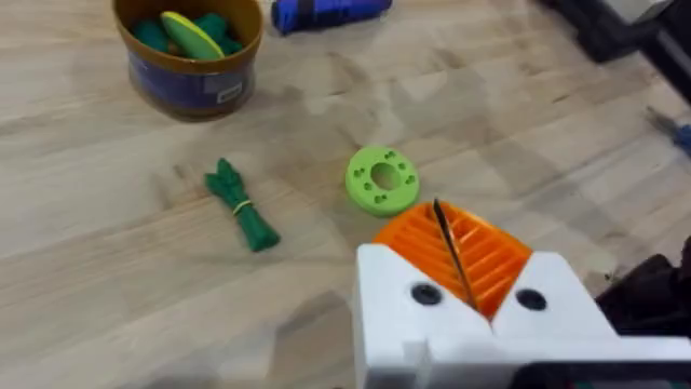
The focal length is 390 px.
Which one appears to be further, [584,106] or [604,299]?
[584,106]

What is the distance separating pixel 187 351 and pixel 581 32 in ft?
3.060

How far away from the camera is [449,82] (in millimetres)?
647

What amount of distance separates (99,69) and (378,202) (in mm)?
366

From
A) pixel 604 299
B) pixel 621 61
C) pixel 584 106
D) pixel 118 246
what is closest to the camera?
pixel 118 246

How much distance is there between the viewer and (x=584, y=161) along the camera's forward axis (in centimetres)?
66.3

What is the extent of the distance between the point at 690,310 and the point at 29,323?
0.676m

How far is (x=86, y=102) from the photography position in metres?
0.442

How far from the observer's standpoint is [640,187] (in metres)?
0.678

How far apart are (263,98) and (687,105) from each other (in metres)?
0.925

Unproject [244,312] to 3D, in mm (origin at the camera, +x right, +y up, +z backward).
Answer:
(-99, -116, -399)

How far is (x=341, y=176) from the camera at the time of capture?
0.501 m

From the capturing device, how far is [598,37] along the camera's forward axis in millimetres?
795

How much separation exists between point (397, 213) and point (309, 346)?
0.190m

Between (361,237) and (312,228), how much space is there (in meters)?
0.060

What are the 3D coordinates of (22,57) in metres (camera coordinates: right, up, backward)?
(-0.359, 0.157, -0.440)

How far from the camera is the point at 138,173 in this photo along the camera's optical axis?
0.427 meters

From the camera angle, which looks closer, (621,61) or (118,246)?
(118,246)

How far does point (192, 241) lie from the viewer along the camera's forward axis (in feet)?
1.355

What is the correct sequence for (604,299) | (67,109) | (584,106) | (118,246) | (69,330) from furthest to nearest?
1. (584,106)
2. (604,299)
3. (67,109)
4. (118,246)
5. (69,330)

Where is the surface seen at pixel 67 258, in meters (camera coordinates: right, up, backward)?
(-0.260, -0.057, -0.371)

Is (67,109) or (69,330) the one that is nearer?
(69,330)

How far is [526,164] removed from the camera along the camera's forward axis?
2.015 ft
